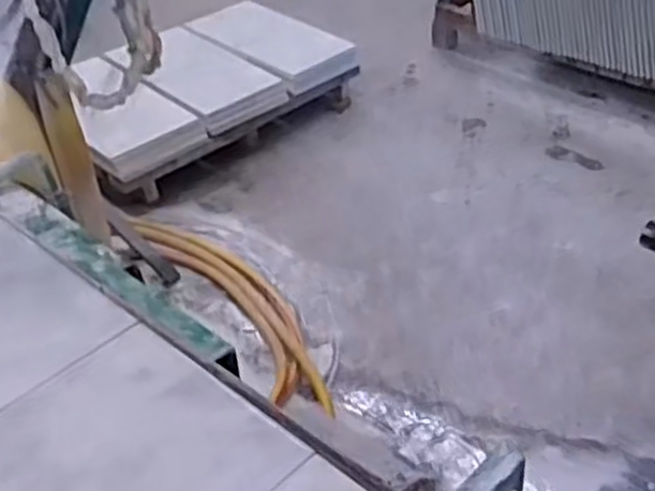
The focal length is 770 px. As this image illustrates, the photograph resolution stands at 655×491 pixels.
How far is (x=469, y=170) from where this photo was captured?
8.581 ft

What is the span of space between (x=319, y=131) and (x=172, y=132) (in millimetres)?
579

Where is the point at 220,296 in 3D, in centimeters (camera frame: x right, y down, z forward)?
(-27.9, 14.6, 217.0)

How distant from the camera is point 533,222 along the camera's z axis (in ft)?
7.892

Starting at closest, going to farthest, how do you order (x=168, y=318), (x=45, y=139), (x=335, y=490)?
(x=335, y=490)
(x=168, y=318)
(x=45, y=139)

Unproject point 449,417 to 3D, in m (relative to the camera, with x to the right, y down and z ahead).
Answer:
(0.292, 0.409, 1.773)

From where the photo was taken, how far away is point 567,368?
1.931 m

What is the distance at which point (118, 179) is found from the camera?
2.383 m

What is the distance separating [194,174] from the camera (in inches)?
102.81

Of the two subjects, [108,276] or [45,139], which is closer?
[108,276]

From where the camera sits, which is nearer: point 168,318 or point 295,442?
point 295,442

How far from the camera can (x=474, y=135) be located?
2.823 m

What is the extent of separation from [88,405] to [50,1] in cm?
80.7

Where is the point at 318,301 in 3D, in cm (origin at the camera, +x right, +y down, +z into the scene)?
(-1.4, 16.1, 215.5)

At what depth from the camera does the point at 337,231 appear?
7.932 ft

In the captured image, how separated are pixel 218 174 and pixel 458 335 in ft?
3.339

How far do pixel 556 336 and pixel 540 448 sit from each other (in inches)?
15.67

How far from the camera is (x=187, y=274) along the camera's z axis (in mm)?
2249

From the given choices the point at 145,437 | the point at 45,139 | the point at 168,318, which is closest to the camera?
the point at 145,437

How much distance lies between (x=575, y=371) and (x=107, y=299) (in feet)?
4.305

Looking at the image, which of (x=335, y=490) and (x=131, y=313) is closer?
(x=335, y=490)

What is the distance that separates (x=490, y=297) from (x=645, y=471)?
2.407 ft

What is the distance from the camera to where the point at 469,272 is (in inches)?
90.78
